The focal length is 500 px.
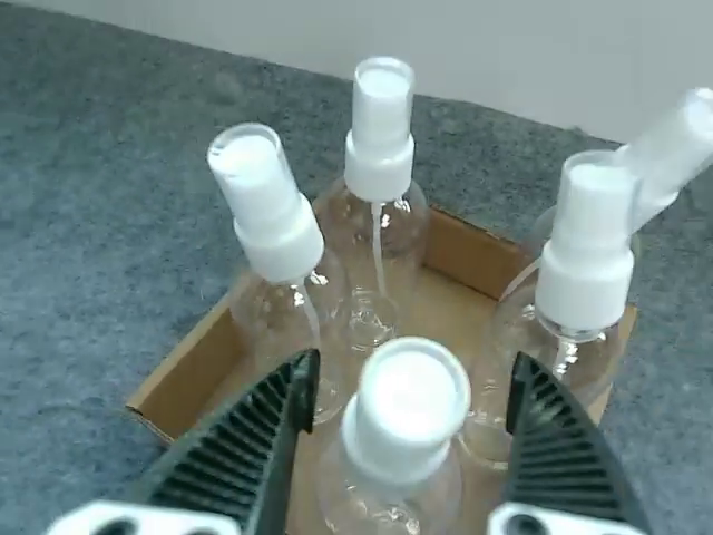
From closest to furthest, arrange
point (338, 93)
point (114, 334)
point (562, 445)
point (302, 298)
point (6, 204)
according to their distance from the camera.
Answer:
point (562, 445), point (302, 298), point (114, 334), point (6, 204), point (338, 93)

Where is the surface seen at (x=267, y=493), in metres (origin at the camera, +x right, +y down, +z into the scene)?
(-0.016, 0.036, 0.081)

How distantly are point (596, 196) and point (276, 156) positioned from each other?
0.252 ft

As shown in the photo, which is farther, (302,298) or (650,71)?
(650,71)

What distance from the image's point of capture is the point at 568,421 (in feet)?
0.317

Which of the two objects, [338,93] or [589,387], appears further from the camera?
[338,93]

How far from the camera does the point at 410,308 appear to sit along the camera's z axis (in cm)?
25.1

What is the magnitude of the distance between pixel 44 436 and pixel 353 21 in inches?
11.79

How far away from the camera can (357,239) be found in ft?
0.607

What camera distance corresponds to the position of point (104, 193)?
1.005 feet

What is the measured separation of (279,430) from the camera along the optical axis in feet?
0.299

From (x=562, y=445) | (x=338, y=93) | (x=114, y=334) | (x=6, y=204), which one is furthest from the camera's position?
(x=338, y=93)

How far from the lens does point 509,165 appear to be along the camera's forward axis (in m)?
0.326

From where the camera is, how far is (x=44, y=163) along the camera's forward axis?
0.320 metres

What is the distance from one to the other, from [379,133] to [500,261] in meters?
0.120

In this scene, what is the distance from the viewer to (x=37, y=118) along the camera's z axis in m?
0.345

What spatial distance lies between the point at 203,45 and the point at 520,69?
0.245m

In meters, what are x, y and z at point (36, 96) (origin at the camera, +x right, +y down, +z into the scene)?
(-0.238, -0.123, 0.358)

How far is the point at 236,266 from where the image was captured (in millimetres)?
277

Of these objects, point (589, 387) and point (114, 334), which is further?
point (114, 334)

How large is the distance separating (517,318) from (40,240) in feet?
0.874

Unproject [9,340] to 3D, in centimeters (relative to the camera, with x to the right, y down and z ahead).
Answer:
(-17.8, 3.6, 24.8)

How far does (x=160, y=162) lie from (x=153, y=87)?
0.080 m
